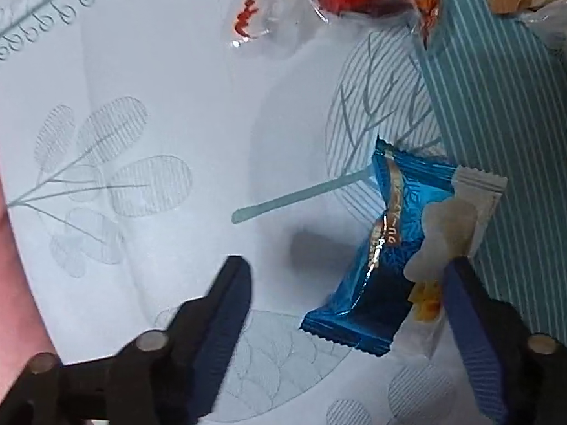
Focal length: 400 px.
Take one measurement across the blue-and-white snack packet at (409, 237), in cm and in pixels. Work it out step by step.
Physical span ≈ 7.4 cm
Edge pixels: (363, 350), (443, 158)
Span in the image = √((443 - 363)² + (350 - 158)²) = 208 px
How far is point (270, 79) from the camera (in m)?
0.15
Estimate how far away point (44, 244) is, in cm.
14.6
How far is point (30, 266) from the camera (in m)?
0.15
